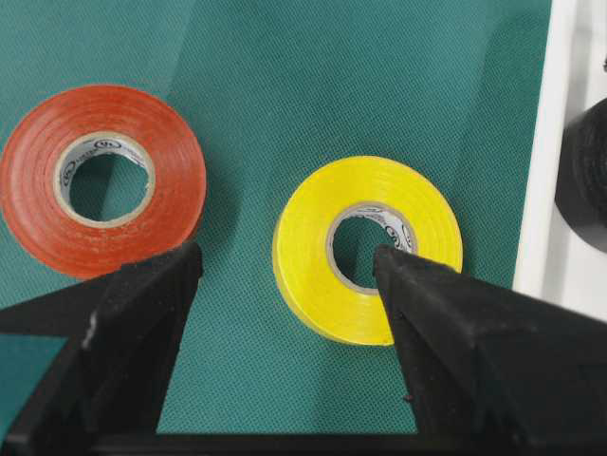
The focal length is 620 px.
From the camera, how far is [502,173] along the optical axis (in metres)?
0.27

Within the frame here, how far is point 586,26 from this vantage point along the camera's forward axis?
294 millimetres

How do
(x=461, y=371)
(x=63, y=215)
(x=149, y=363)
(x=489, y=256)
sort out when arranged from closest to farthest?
1. (x=461, y=371)
2. (x=149, y=363)
3. (x=63, y=215)
4. (x=489, y=256)

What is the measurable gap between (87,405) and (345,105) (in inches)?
7.98

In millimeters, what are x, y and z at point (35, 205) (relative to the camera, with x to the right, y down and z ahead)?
(-94, -11, 220)

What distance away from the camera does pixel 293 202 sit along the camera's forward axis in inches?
9.29

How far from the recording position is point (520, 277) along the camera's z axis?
220 millimetres

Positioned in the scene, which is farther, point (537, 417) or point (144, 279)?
point (144, 279)

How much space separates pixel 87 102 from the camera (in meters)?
0.23

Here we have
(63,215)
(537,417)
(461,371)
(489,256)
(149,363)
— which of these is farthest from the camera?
(489,256)

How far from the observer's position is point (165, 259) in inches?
5.23

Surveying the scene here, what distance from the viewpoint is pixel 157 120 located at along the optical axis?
23.4 cm

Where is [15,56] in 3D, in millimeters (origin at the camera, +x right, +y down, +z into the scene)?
(-114, -73, 248)

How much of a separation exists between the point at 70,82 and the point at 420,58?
0.497ft

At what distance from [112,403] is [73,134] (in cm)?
13.8

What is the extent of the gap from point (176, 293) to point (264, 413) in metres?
0.12

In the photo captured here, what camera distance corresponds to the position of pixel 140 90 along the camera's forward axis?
0.23 m

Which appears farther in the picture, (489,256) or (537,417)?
(489,256)

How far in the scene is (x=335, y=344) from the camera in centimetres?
24.7

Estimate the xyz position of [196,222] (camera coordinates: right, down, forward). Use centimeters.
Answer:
(-3.8, -0.6, 22.9)

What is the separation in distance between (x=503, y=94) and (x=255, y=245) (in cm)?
13.4
